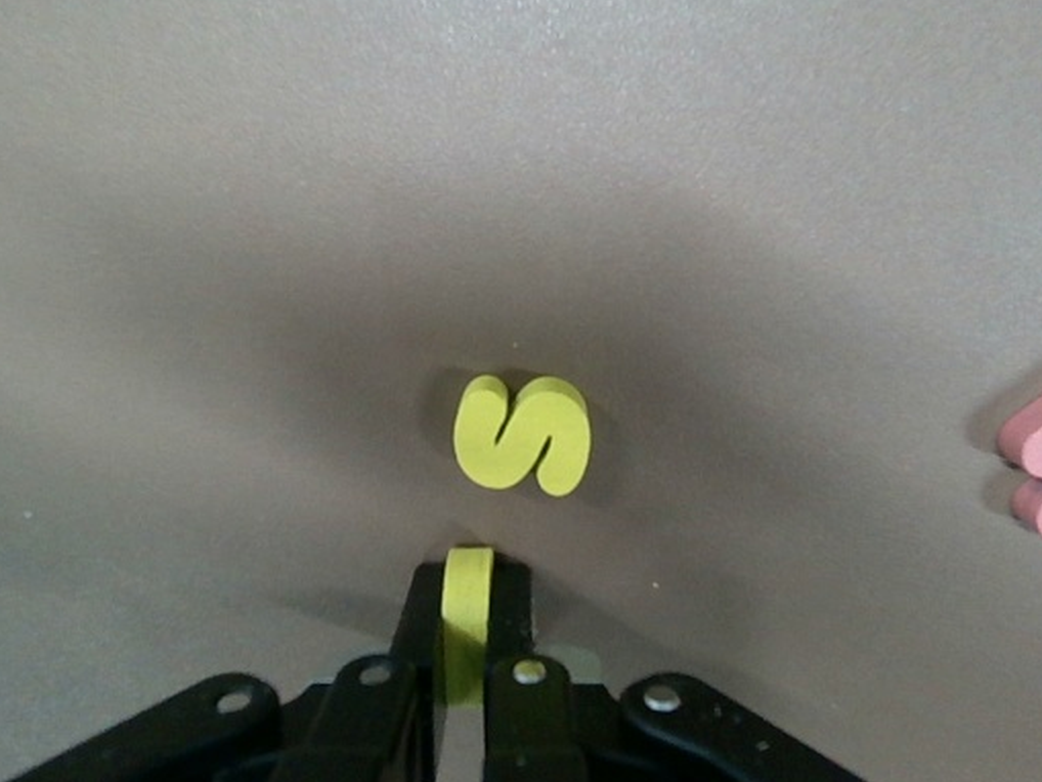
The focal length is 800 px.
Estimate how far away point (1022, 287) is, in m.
0.14
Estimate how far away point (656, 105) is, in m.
0.13
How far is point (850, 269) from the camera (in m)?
0.14
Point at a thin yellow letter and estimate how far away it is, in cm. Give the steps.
Pixel: (467, 619)
Edges: (458, 707), (470, 546)
Span in pixels = √((470 − 458)² + (707 − 546)²) = 161 px
Physical span ≈ 2.8 cm
Distance from the camera = focal length × physical span / span in pixels = 800 × 2.8 / 161 = 13.9 cm
